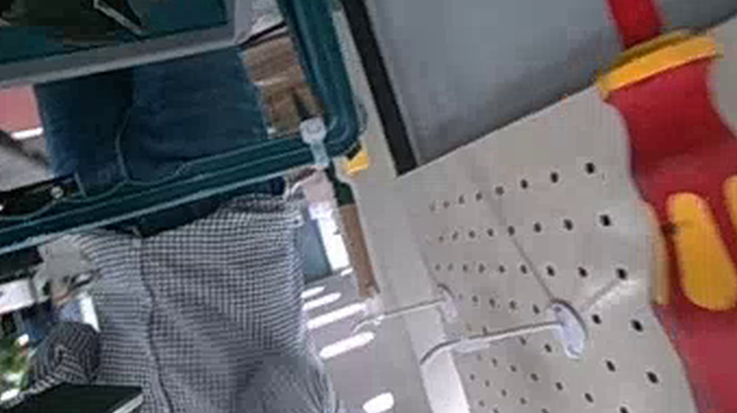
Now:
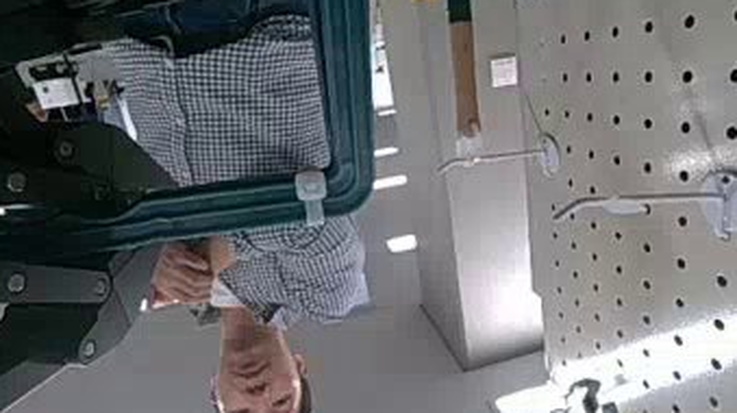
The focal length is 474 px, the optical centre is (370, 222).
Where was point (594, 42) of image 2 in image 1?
[451, 209]
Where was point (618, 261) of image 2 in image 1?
[520, 393]
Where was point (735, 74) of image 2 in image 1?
[537, 227]
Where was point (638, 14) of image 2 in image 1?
[470, 186]
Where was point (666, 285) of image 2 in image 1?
[556, 409]
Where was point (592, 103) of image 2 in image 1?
[463, 257]
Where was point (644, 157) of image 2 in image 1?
[508, 297]
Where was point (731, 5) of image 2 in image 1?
[517, 179]
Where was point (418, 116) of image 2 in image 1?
hidden
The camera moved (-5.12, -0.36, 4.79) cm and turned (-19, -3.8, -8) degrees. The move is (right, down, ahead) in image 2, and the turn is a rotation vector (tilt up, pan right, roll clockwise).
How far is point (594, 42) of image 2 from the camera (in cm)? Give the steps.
Same point in image 1: (451, 209)
Lens distortion: small
With the camera's turn undone = (451, 209) rotated by (19, 3.8, 8) degrees = (503, 58)
Shift in x = 503 - 594 = -91 px
Pixels from centre = 503 - 370 = 133 px
Depth = (focal length * move right - pixels from centre * move ahead) / shift = (474 * (-5.12) - 133 * 4.79) / (-91) = (-2426.88 - 637.07) / (-91) = -3063.95 / (-91) = 33.7 cm
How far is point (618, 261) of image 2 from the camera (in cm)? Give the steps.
Same point in image 1: (520, 393)
Lens distortion: small
With the camera's turn undone = (520, 393) rotated by (19, 3.8, 8) degrees = (530, 251)
Shift in x = 530 - 618 = -88 px
Pixels from centre = 530 - 370 = 160 px
Depth = (focal length * move right - pixels from centre * move ahead) / shift = (474 * (-5.12) - 160 * 4.79) / (-88) = (-2426.88 - 766.4) / (-88) = -3193.28 / (-88) = 36.3 cm
